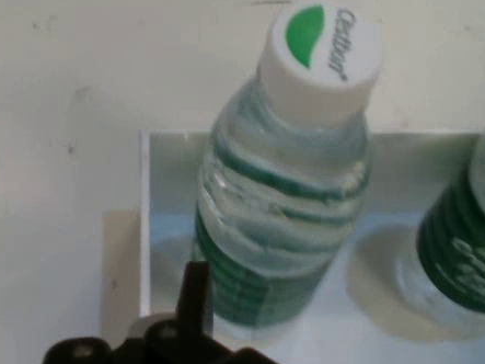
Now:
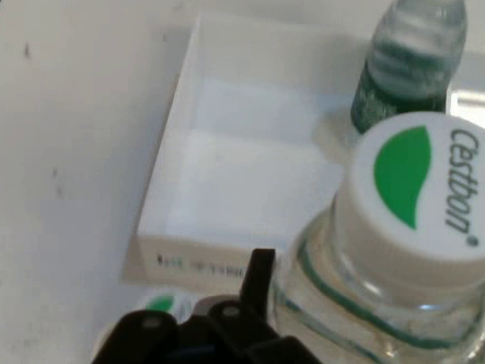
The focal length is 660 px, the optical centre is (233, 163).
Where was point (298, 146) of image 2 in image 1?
[336, 320]
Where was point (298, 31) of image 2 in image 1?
hidden
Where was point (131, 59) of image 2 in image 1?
[27, 208]
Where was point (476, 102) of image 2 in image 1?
out of view
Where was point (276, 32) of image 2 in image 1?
hidden
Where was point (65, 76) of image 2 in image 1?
out of view
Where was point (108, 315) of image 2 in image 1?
out of view
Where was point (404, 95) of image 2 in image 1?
out of view
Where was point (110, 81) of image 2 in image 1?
out of view
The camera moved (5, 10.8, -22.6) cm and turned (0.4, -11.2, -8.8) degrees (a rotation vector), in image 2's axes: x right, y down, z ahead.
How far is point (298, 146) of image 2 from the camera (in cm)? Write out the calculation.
Match in image 1: (336, 320)
Lens distortion: small
Corrected for the turn = (336, 320) rotated by (-0.4, 11.2, 8.8) degrees = (446, 357)
Shift in y = 357 − 146 = 211 px
Pixels from centre = 357 − 163 = 194 px
Depth = (focal length × move down − pixels from centre × move ahead) ÷ shift = (660 × 10.8 − 194 × (-22.6)) ÷ 211 = (7128 − (-4384.4)) ÷ 211 = 11512.4 ÷ 211 = 54.6 cm
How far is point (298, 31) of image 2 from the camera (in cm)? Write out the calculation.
Match in image 1: hidden, so can't triangulate
Depth ≈ 52.1 cm
